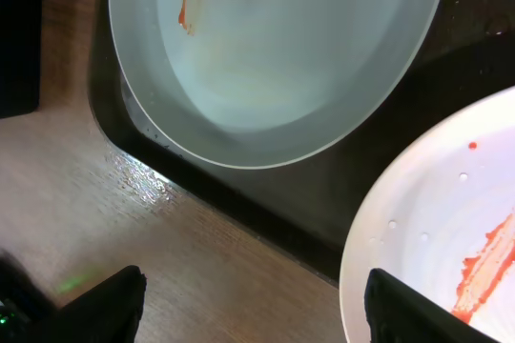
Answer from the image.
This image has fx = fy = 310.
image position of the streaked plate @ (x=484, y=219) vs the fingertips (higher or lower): Higher.
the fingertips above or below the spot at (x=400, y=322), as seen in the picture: Above.
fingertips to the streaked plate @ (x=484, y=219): 11.5 centimetres.
